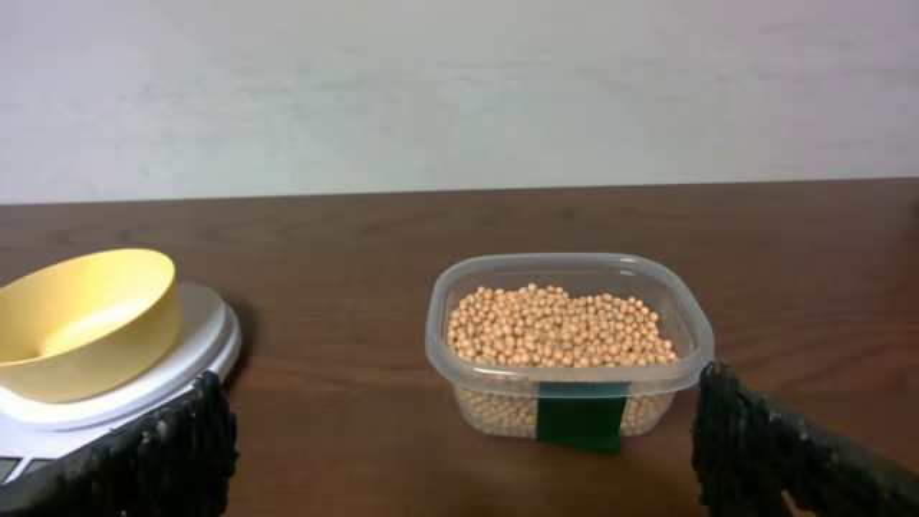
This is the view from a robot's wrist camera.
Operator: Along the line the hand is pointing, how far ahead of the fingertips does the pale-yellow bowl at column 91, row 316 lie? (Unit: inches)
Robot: The pale-yellow bowl at column 91, row 316 is 8.4 in ahead.
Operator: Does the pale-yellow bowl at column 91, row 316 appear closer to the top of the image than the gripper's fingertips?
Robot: Yes.
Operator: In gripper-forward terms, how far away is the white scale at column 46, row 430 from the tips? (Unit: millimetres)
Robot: 132 mm forward.
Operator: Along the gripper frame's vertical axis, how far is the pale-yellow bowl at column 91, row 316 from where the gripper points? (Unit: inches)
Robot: Move the gripper 4.2 in down.
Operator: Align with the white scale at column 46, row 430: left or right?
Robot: The white scale at column 46, row 430? left.
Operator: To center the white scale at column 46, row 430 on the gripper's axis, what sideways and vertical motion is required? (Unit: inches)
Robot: Go 9.5 in left and 5.3 in down.
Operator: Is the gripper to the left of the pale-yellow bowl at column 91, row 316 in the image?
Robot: no
